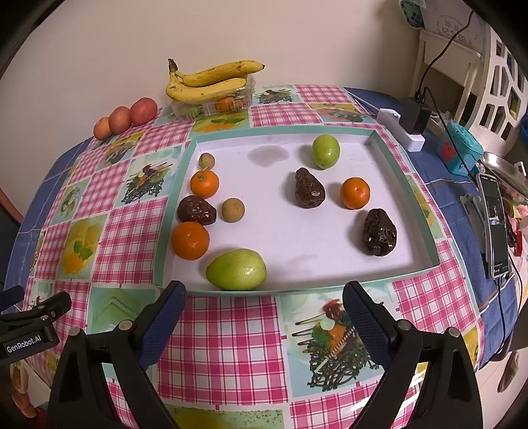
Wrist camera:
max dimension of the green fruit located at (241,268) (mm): 53
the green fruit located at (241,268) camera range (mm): 161
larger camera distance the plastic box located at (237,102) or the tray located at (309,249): plastic box
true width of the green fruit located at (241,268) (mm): 35
